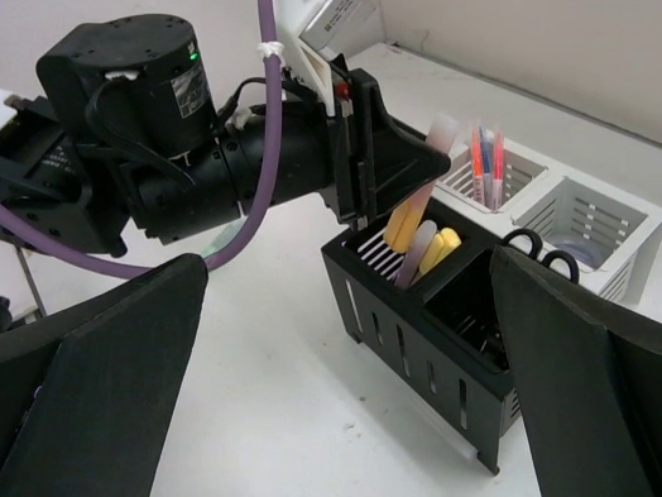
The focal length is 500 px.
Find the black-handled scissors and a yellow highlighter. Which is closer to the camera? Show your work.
Black-handled scissors: pixel (523, 232), depth ≈ 36.0 cm
Yellow highlighter: pixel (445, 243), depth ≈ 40.3 cm
Compare the depths: 36.0 < 40.3
Answer: black-handled scissors
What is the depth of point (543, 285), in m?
0.11
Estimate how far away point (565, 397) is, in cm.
9.5
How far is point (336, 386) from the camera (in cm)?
46.3
